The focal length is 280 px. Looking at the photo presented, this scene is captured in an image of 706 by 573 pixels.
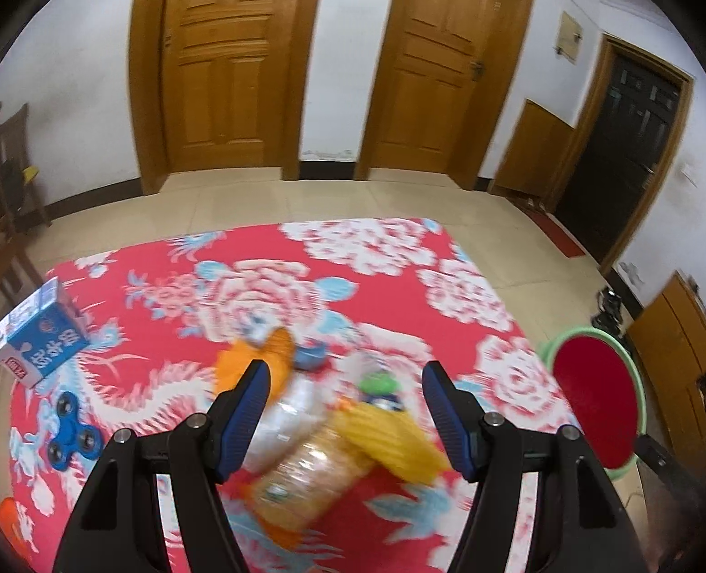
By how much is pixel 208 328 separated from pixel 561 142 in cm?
274.9

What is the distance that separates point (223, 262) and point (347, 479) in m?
0.236

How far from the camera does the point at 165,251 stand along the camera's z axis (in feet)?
0.885

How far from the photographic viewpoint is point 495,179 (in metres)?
1.933

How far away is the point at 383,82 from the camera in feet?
4.115

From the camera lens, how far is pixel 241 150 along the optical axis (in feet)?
5.020

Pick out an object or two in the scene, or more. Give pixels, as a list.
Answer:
- dark door (634,141)

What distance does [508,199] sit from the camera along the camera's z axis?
81.21 inches

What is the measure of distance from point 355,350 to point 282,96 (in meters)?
1.656

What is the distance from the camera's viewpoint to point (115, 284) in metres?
0.225

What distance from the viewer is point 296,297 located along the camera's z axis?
0.256m

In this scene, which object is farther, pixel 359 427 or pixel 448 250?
pixel 448 250

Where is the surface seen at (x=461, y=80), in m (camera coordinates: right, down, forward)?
(0.778, -1.481, 1.489)

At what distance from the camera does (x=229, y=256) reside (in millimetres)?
280

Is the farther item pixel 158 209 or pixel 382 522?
pixel 158 209

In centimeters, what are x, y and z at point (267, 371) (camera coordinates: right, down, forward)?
(-3.6, 3.6, 11.0)

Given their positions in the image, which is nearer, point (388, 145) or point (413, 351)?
point (413, 351)

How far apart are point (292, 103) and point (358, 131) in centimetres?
43.0
